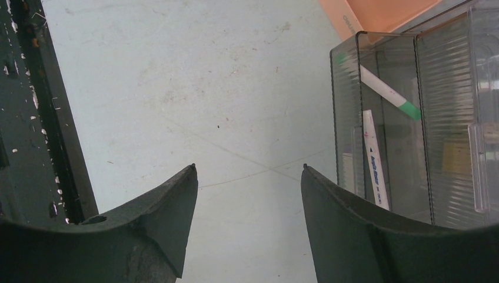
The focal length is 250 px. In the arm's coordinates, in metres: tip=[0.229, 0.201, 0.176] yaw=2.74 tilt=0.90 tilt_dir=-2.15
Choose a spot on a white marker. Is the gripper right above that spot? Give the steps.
White marker: pixel (369, 130)
Spot straight below the gripper: (221, 153)
Gap right in the image ≈ 0.154 m
Gap up in the image ≈ 0.027 m
Image right, in the arm's axes = (cos(yaw), sin(yaw)) = (cos(2.74), sin(2.74)) = (-0.920, 0.391)
Image up, in the arm's axes = (-sin(yaw), cos(yaw)) = (-0.391, -0.920)
Move = gap right × image right + gap up × image up = 0.154 × (-0.920, 0.391) + 0.027 × (-0.391, -0.920) = (-0.152, 0.035) m
Goal = tip + move = (0.229, 0.201) + (-0.152, 0.035) = (0.077, 0.236) m
Distance to move = √((-0.152)² + 0.035²) = 0.156 m
Lined up (within 0.02 m)? 0.156 ≥ 0.02, so no
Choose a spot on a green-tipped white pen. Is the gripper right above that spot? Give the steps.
Green-tipped white pen: pixel (371, 79)
Spot straight below the gripper: (221, 153)
Gap right in the image ≈ 0.154 m
Gap up in the image ≈ 0.082 m
Image right, in the arm's axes = (cos(yaw), sin(yaw)) = (cos(2.74), sin(2.74)) = (-0.920, 0.391)
Image up, in the arm's axes = (-sin(yaw), cos(yaw)) = (-0.391, -0.920)
Move = gap right × image right + gap up × image up = 0.154 × (-0.920, 0.391) + 0.082 × (-0.391, -0.920) = (-0.174, -0.015) m
Goal = tip + move = (0.229, 0.201) + (-0.174, -0.015) = (0.055, 0.186) m
Distance to move = √((-0.174)² + (-0.015)²) = 0.175 m
Lined up (within 0.02 m)? 0.175 ≥ 0.02, so no
